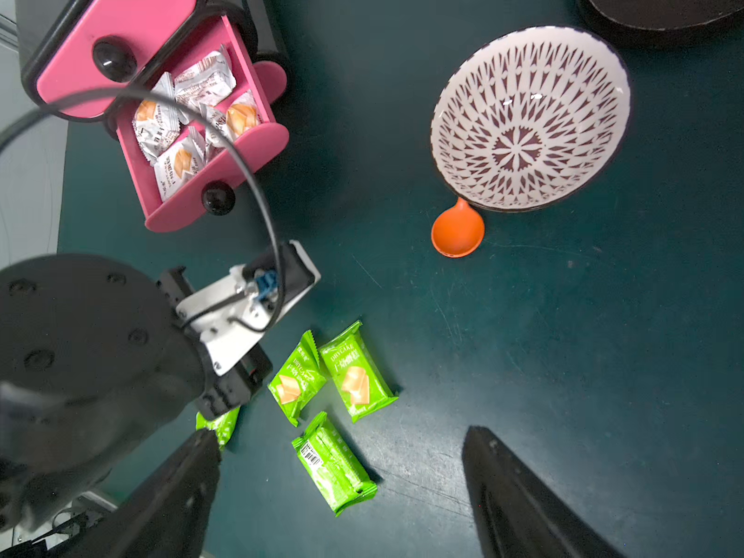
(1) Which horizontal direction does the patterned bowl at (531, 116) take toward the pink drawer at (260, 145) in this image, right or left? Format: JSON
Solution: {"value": "left"}
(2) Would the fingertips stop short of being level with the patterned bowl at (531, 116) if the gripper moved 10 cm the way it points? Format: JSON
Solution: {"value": true}
